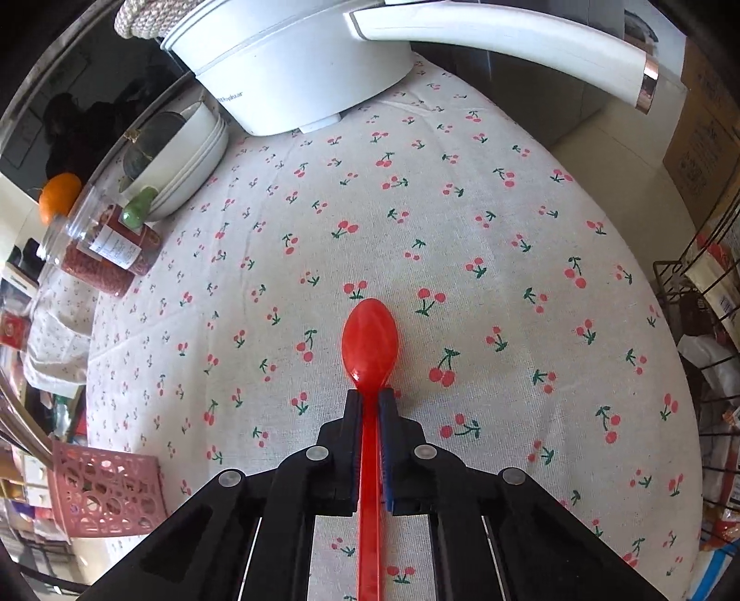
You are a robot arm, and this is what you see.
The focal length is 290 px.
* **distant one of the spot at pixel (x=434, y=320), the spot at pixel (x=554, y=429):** The spot at pixel (x=434, y=320)
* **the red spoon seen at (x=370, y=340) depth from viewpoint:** 13 cm
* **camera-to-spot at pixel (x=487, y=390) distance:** 12 cm
